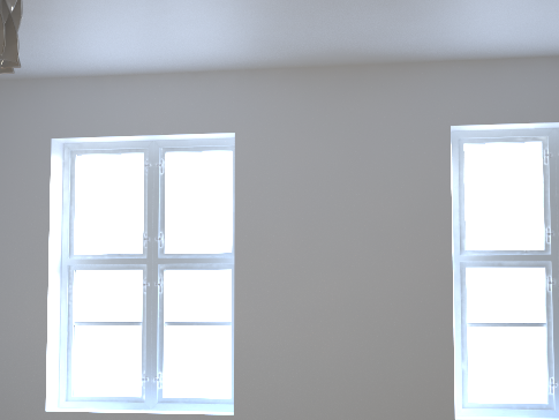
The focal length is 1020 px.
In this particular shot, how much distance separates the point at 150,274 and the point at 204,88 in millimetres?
1229

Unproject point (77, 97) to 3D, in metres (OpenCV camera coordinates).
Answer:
(-1.28, -0.71, 6.51)

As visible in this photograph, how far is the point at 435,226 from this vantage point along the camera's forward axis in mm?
6004

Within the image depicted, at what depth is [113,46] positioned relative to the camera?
226 inches

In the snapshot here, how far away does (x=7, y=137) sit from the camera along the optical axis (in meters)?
6.58

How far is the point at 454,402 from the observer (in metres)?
5.89

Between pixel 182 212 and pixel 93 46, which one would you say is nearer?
pixel 93 46

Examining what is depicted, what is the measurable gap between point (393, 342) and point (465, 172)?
1.14 meters

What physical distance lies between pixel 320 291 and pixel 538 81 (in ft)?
5.83

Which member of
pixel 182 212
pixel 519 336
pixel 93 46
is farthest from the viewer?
pixel 182 212

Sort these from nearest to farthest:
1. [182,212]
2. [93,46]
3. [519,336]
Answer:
[93,46], [519,336], [182,212]

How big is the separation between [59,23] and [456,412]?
10.4ft

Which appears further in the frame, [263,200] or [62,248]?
[62,248]

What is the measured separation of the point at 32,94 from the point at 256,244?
5.79 ft

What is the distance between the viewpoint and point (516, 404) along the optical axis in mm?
6042

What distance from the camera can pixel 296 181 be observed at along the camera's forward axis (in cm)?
619

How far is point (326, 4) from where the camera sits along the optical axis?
491cm

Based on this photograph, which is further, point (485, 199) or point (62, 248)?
point (62, 248)

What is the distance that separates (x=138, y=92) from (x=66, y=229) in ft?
3.35

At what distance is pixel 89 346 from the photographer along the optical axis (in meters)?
6.61

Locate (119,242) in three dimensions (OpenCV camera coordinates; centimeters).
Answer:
(-104, 21, 663)

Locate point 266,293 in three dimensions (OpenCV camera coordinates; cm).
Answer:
(-8, 50, 616)

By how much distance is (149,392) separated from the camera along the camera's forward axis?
646 centimetres
